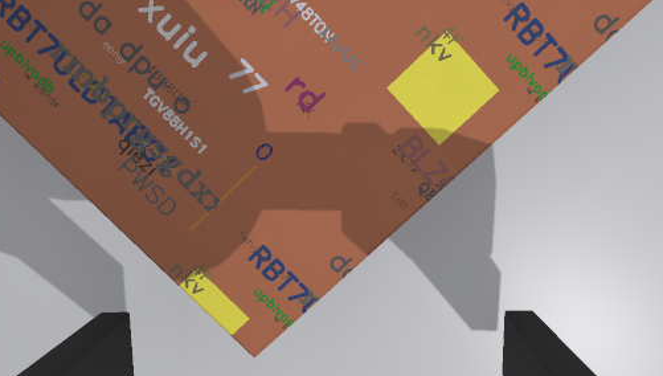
> Now determine: pixel [294, 276] or pixel [421, 322], which is farther from the camera?
Pixel [421, 322] is further.
> Of the two, pixel [598, 340] and pixel [86, 192], which is closest to the camera?
Pixel [86, 192] sits closer.
> How far from the camera would you say pixel [412, 342] is? Use centimeters.
Estimated at 15.5 centimeters.
> Measure the straight-line distance from pixel [294, 276] to pixel [647, 146]. Use centimeters.
Looks like 10.0 centimeters.
> How far from the camera would you say pixel [201, 366] is? Use centimeters.
Estimated at 16.0 centimeters.
